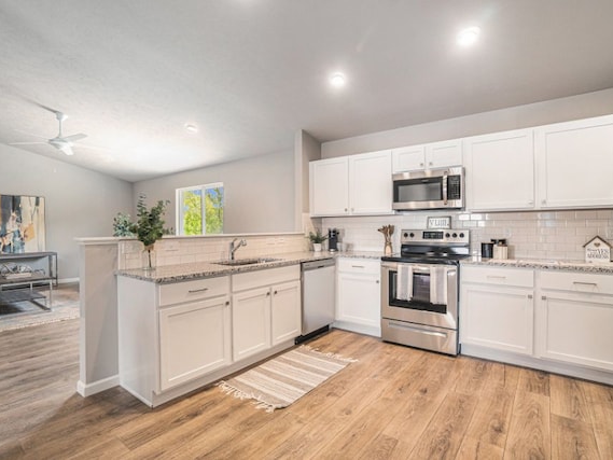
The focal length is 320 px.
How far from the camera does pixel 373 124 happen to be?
4082mm

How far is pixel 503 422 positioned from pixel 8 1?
4967 millimetres

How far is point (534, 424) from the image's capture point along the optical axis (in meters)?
2.01

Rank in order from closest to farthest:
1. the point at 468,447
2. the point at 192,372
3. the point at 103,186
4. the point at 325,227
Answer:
the point at 468,447
the point at 192,372
the point at 325,227
the point at 103,186

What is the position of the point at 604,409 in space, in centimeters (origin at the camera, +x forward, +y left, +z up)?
(216, -203, -122)

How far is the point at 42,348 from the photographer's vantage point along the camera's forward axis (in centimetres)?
340

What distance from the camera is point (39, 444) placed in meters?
1.88

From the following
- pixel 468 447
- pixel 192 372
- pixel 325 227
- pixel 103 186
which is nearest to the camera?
pixel 468 447

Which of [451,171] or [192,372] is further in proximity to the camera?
[451,171]

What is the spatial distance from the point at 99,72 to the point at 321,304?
11.7 feet

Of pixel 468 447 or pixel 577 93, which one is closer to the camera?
pixel 468 447

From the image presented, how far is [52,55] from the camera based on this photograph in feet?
11.0

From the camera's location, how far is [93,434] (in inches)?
77.3

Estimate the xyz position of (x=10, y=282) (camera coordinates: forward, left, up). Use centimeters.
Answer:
(468, 428, -76)

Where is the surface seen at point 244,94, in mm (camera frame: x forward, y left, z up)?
(3680, 713, 1554)

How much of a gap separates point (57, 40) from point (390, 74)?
3.18m

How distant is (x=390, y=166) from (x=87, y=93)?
152 inches

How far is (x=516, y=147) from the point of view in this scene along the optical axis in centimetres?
303

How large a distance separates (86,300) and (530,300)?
3.58 m

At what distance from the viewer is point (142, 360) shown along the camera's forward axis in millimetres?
2312

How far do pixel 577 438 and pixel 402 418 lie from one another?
99 cm

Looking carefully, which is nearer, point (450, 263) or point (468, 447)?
point (468, 447)

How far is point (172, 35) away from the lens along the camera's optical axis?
276 centimetres
